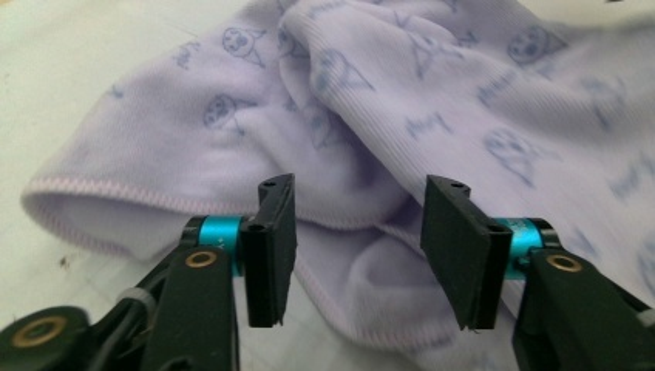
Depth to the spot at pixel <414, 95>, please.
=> ~0.147 meters
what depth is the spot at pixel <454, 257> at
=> ~0.082 meters
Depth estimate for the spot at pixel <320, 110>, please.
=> ~0.144 meters
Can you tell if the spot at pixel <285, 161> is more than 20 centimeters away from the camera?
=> no
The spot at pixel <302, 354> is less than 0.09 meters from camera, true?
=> no
